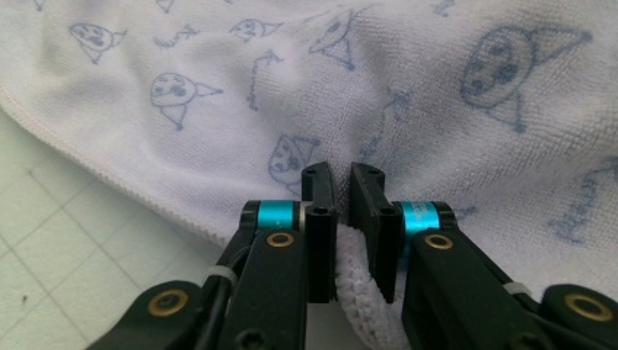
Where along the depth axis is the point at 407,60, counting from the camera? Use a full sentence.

The point at 407,60 lies at roughly 0.095m from the camera.

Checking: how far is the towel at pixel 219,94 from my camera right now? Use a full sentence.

Seen from the camera, the towel at pixel 219,94 lies at a depth of 0.124m.

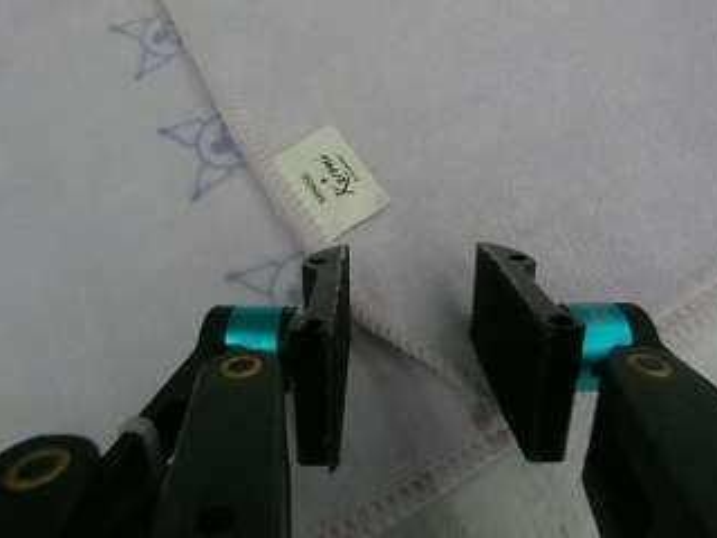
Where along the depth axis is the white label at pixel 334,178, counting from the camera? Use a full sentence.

The white label at pixel 334,178 lies at roughly 0.165m from the camera.

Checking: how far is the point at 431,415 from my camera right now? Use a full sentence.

Seen from the camera, the point at 431,415 lies at a depth of 0.117m.

